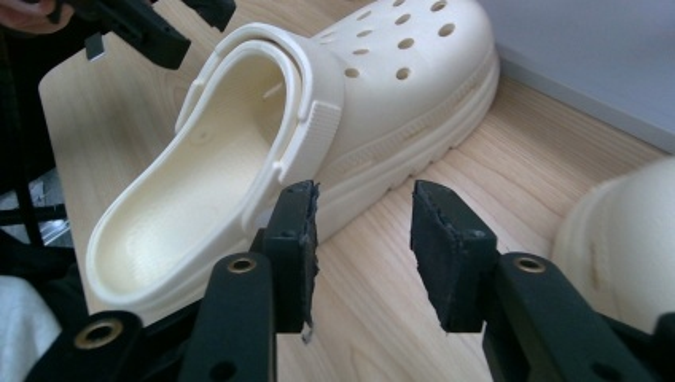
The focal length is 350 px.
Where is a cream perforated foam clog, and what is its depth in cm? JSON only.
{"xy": [336, 107], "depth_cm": 14.2}
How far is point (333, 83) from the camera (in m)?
0.143
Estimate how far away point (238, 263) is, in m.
0.074
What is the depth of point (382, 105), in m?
0.162
